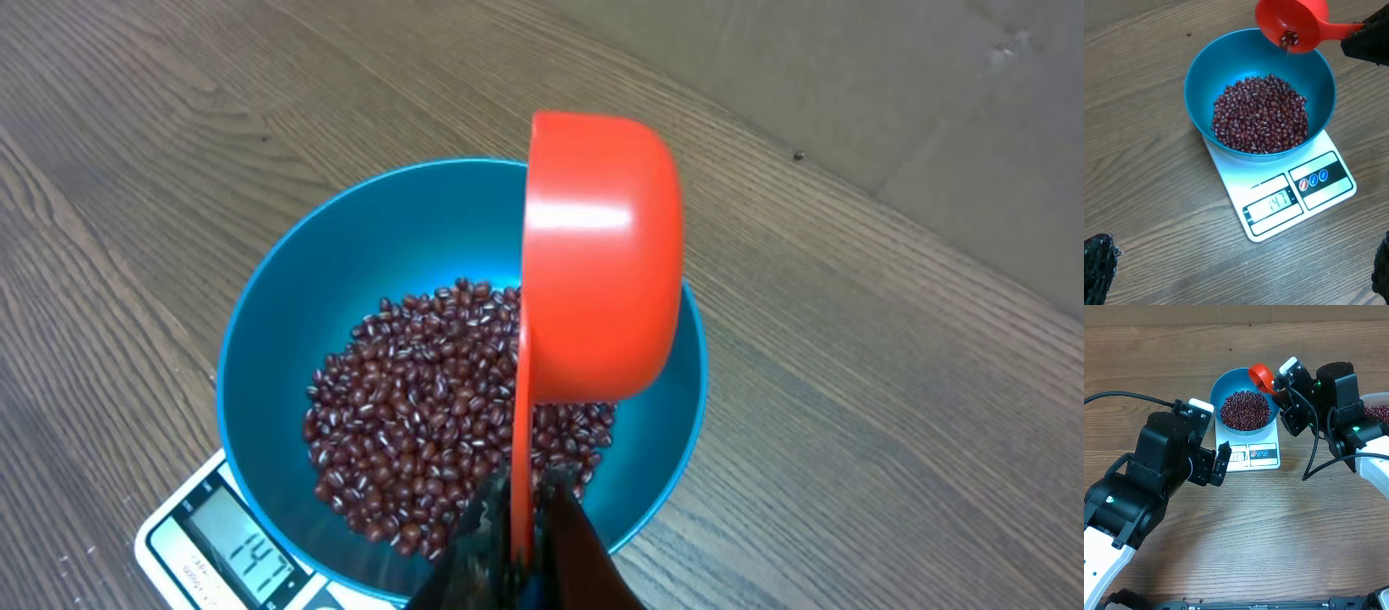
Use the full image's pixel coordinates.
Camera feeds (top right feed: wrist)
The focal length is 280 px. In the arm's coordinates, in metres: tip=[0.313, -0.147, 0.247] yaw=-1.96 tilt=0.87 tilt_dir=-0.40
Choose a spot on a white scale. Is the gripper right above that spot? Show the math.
White scale: pixel (1292, 197)
Where the gripper would land: (1247, 268)
Error right in the picture ~ 0.056 m
Error up in the picture ~ 0.082 m
Picture right, in the arm's axes = (cos(yaw), sin(yaw)) = (cos(-1.96), sin(-1.96)) = (-0.379, -0.925)
Picture up, in the arm's axes = (-sin(yaw), cos(yaw)) = (0.925, -0.379)
Move = error right * picture right + error up * picture up = 0.056 * (-0.379, -0.925) + 0.082 * (0.925, -0.379) = (0.055, -0.083) m
Goal = tip + move = (0.313, -0.147) + (0.055, -0.083) = (0.368, -0.230) m
Length of the move = sqrt(0.055**2 + (-0.083)**2) = 0.100 m
Lined up (within 0.02 m)? 0.100 >= 0.02, so no
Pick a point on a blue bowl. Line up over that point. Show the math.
Blue bowl: pixel (1261, 93)
Where the gripper would land: (1247, 268)
Error right in the picture ~ 0.017 m
Error up in the picture ~ 0.212 m
Picture right, in the arm's axes = (cos(yaw), sin(yaw)) = (cos(-1.96), sin(-1.96)) = (-0.379, -0.925)
Picture up, in the arm's axes = (-sin(yaw), cos(yaw)) = (0.925, -0.379)
Move = error right * picture right + error up * picture up = 0.017 * (-0.379, -0.925) + 0.212 * (0.925, -0.379) = (0.190, -0.096) m
Goal = tip + move = (0.313, -0.147) + (0.190, -0.096) = (0.503, -0.243) m
Length of the move = sqrt(0.190**2 + (-0.096)**2) = 0.213 m
Already lined up (within 0.02 m)? 0.213 >= 0.02, so no
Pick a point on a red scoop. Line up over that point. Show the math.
Red scoop: pixel (1292, 24)
Where the gripper would land: (1247, 268)
Error right in the picture ~ 0.039 m
Error up in the picture ~ 0.195 m
Picture right, in the arm's axes = (cos(yaw), sin(yaw)) = (cos(-1.96), sin(-1.96)) = (-0.379, -0.925)
Picture up, in the arm's axes = (-sin(yaw), cos(yaw)) = (0.925, -0.379)
Move = error right * picture right + error up * picture up = 0.039 * (-0.379, -0.925) + 0.195 * (0.925, -0.379) = (0.166, -0.110) m
Goal = tip + move = (0.313, -0.147) + (0.166, -0.110) = (0.479, -0.257) m
Length of the move = sqrt(0.166**2 + (-0.110)**2) = 0.199 m
Already lined up (within 0.02 m)? 0.199 >= 0.02, so no
